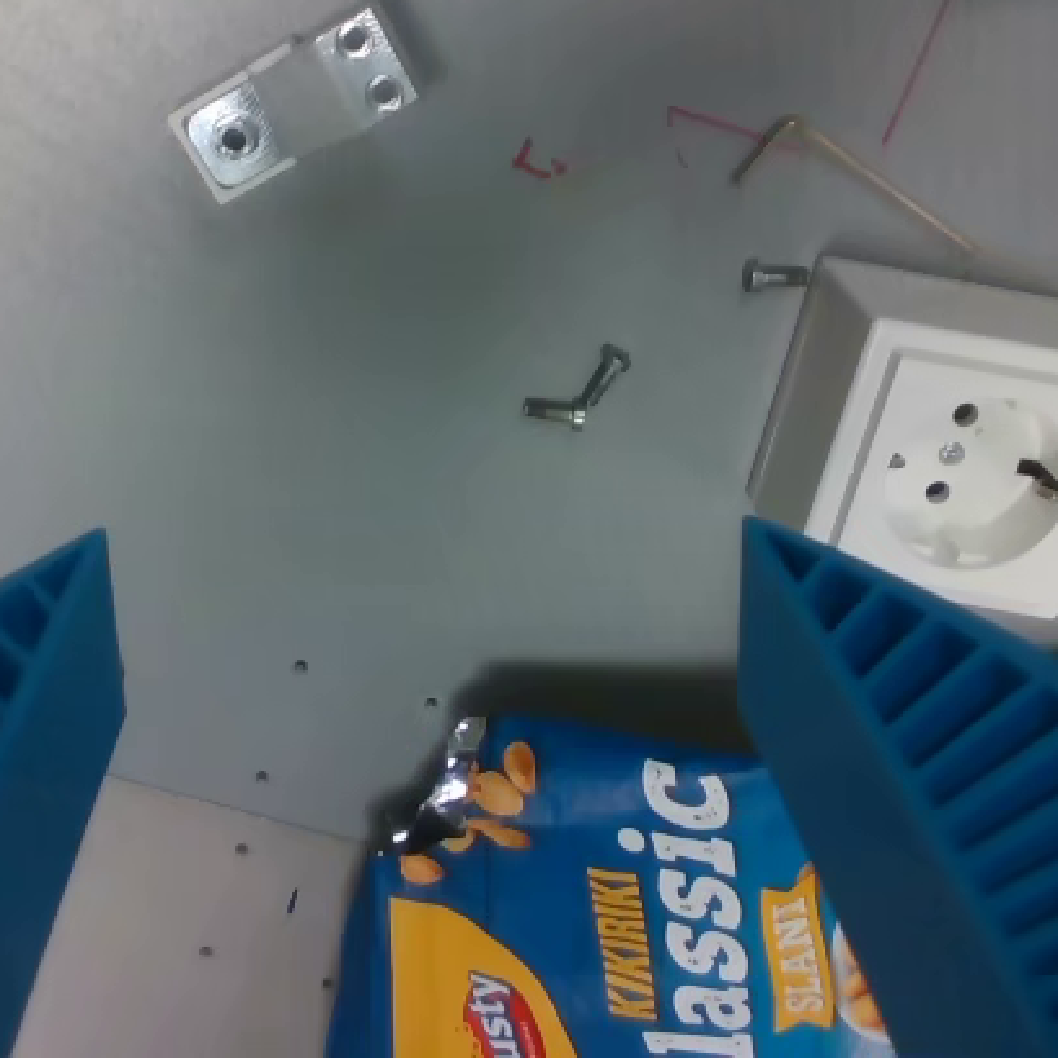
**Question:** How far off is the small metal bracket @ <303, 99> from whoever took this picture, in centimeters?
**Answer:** 33.7cm

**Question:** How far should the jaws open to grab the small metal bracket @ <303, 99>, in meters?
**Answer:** 0.024m

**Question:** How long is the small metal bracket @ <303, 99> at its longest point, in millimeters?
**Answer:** 53mm

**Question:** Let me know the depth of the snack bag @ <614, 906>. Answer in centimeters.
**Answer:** 40.2cm

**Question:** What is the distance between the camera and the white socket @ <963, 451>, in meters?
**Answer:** 0.351m

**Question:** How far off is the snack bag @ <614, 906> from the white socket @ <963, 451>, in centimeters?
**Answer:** 14.5cm

